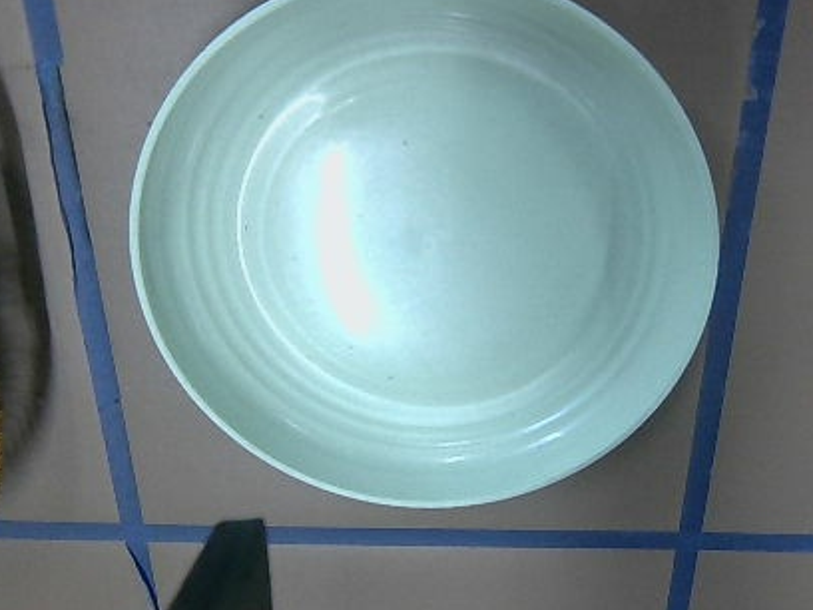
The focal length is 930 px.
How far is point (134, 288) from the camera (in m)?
0.343
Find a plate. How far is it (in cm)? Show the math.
Location: (421, 222)
Opposite edges: (130, 235), (716, 235)
Apparent span = 716 − 130 = 586 px
Actual span ≈ 19.3 cm
Distance from the camera = focal length × actual span / apparent span = 930 × 19.3 / 586 = 30.6 cm
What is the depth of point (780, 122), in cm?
31.4
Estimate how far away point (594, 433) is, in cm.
34.5
